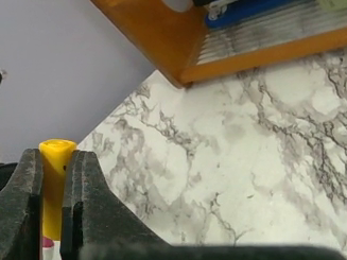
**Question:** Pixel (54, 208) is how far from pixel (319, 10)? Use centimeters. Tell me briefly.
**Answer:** The 3D distance between pixel (319, 10) and pixel (54, 208) comes to 44.5 centimeters.

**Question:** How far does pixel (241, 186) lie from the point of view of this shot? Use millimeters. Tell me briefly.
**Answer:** The camera sees pixel (241, 186) at a depth of 450 millimeters.

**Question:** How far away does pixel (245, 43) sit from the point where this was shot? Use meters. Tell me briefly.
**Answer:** Pixel (245, 43) has a depth from the camera of 0.549 meters.

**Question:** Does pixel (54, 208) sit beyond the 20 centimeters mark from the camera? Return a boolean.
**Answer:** false

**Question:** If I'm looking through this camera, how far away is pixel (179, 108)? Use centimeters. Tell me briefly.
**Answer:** Measured from the camera, pixel (179, 108) is 57.1 centimeters away.

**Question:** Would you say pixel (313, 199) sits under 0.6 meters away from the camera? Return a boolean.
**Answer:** true

